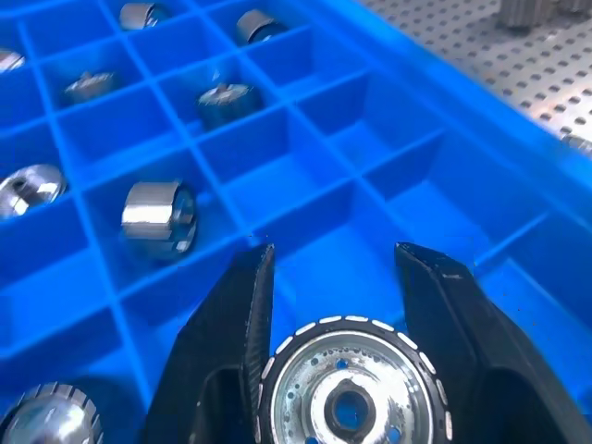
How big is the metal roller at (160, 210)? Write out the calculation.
Physical size ≈ 3.3 cm
Opposite edges: (160, 183), (160, 259)
Size in pixels = 259 - 183 = 76 px
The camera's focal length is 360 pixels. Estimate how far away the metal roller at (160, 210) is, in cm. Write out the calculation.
Distance from the camera = focal length · physical size / size in pixels = 360 · 3.3 / 76 = 15.6 cm
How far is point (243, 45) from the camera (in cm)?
23.0
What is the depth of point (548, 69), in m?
0.257
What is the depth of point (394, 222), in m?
0.138
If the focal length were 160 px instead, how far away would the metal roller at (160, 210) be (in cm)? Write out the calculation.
Distance from the camera = focal length · physical size / size in pixels = 160 · 3.3 / 76 = 6.9 cm
